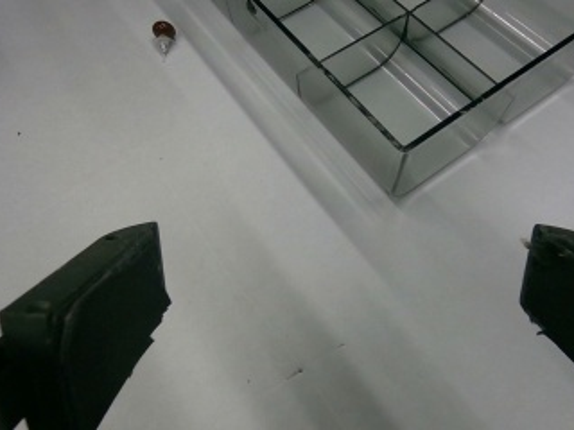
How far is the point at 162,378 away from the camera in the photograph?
0.144 meters

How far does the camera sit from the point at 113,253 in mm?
73

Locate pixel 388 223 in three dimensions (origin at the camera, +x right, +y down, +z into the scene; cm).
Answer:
(4.2, 0.3, 15.9)

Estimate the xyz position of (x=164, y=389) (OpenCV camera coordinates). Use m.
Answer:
(-0.044, 0.063, 0.143)

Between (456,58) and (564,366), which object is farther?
(456,58)

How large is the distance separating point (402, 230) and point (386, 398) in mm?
64

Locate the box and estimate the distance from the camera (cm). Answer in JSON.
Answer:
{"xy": [433, 99], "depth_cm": 18.0}

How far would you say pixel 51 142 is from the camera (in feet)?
0.635

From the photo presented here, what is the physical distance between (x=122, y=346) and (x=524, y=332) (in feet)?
0.440

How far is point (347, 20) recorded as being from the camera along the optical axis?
0.206 m

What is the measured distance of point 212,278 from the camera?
0.517 ft

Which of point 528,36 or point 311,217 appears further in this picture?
point 528,36

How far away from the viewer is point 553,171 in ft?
0.525

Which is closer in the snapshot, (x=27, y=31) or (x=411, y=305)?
(x=411, y=305)

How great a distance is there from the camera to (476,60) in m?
0.187

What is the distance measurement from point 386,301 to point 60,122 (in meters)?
0.176

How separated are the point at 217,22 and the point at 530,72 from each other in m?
0.159

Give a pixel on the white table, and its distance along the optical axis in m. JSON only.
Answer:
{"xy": [243, 233], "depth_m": 0.164}

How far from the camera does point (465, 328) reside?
13.9 centimetres
